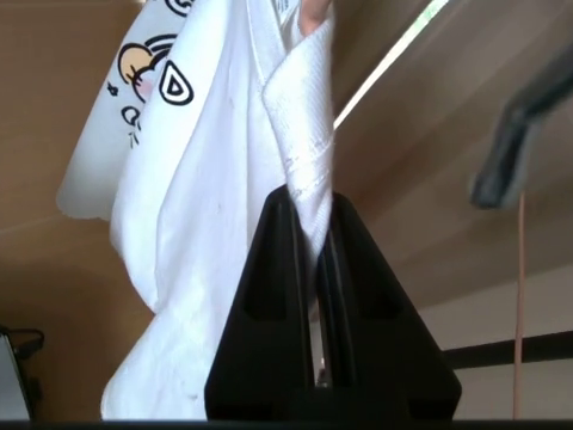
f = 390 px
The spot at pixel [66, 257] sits 1047 mm from the camera.
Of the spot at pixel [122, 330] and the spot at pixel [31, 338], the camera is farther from the spot at pixel [122, 330].
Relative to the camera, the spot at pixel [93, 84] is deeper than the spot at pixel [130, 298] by 205 mm.
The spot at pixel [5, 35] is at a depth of 1200 mm.
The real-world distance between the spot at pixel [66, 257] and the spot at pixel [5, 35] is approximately 774 mm.
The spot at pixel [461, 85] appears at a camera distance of 553 mm.
